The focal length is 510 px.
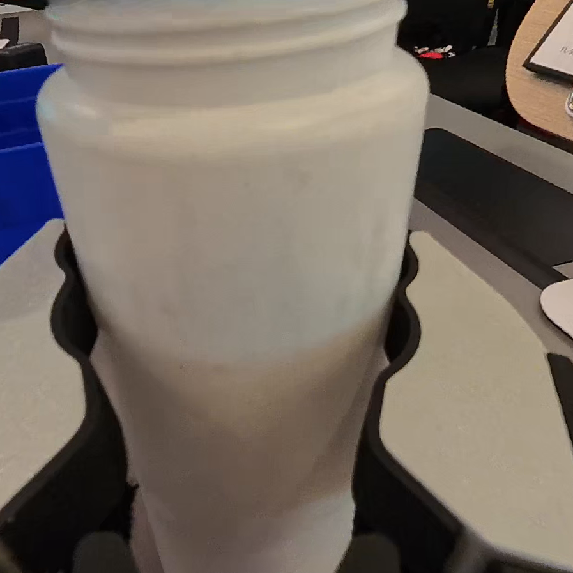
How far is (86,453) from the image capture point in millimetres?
68

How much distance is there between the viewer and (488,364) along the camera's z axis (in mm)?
89

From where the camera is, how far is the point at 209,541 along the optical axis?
5.04 inches

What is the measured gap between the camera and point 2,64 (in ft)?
2.580

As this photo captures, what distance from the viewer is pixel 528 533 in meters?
0.065

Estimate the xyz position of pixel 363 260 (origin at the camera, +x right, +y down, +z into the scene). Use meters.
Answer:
(0.013, -0.005, 0.090)

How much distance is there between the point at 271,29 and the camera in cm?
6.5

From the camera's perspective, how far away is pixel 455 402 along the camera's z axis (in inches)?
3.21

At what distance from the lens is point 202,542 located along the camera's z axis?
12.9 cm

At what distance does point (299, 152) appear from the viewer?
72mm

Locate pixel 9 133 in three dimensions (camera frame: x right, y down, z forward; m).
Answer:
(-0.260, -0.143, 0.455)
